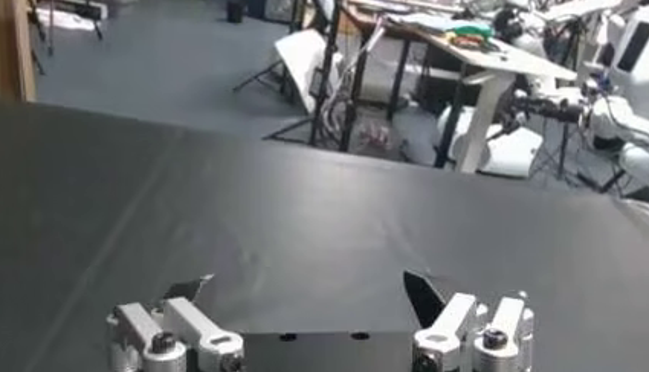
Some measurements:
Could you estimate how far the surface at (614,202) is from the camera? (in cm) No need to be exact.
Roughly 68 centimetres
I'm trying to tell which is farther from the camera, the surface at (101,96) or the surface at (251,269).
The surface at (101,96)
Checking: how far is the surface at (28,150) from my camera right now? (in cm) No need to be exact.
Roughly 51 centimetres
I need the actual distance from the surface at (101,96) to the surface at (38,48), not the on-screen one. (in cm) No need to be exact.
Roughly 104 centimetres
From the camera, how far is the surface at (38,48)? (in cm) No need to be exact.
Roughly 343 centimetres
What's the camera's distance to the surface at (77,287)? (in cm) No need to be exact.
Roughly 35 centimetres
